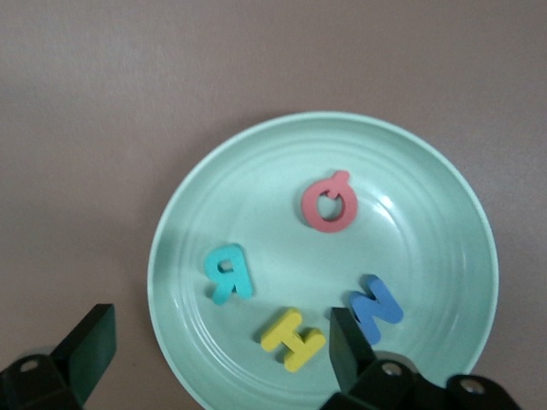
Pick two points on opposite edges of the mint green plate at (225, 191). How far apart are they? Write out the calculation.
True size ≈ 19.4 cm
Opposite edges: (147, 291), (489, 227)
Size in pixels = √((489 - 147)² + (291 - 227)²) = 348 px
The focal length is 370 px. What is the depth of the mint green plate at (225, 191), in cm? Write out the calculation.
Depth = focal length × true size / size in pixels = 370 × 19.4 / 348 = 20.6 cm
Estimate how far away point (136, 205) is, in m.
0.231
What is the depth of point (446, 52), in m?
0.222
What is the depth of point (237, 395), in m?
0.227
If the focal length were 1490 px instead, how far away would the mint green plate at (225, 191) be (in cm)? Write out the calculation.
Depth = focal length × true size / size in pixels = 1490 × 19.4 / 348 = 83.1 cm
